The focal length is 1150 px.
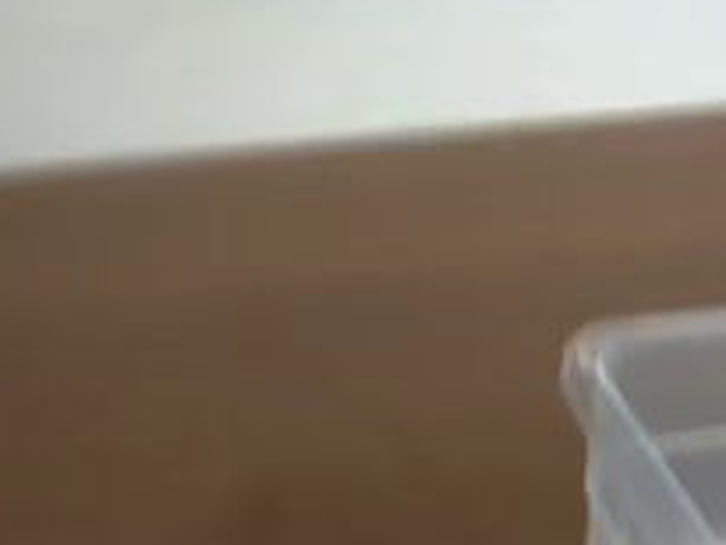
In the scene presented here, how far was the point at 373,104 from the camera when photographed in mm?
635

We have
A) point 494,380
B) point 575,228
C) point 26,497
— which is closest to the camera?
point 26,497

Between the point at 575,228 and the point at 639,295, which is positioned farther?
the point at 575,228

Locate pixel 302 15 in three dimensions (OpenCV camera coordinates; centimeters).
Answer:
(-3.3, -13.2, 60.6)

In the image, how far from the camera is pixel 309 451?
0.395 m

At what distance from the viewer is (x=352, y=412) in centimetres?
41.7

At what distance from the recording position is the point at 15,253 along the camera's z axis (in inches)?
20.53

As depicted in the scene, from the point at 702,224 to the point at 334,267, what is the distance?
17.2 centimetres

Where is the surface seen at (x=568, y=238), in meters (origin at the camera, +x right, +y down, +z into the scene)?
(0.089, -0.014, 0.538)

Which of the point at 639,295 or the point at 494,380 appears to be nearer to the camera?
the point at 494,380

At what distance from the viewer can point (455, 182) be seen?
1.942ft

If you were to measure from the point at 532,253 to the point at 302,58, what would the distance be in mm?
173

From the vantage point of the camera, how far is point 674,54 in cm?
66.1

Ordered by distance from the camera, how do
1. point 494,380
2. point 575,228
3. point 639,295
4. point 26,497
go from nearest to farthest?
point 26,497, point 494,380, point 639,295, point 575,228

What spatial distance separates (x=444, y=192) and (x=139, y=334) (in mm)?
186

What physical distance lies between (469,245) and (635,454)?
288 mm

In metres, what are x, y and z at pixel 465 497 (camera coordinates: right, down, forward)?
(0.032, 0.073, 0.377)

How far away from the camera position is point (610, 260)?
20.55 inches

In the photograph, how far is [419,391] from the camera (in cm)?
43.0

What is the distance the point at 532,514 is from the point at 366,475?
5.4 cm

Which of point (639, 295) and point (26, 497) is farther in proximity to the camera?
point (639, 295)

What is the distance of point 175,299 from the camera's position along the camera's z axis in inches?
19.07

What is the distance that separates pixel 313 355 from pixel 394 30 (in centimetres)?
23.5
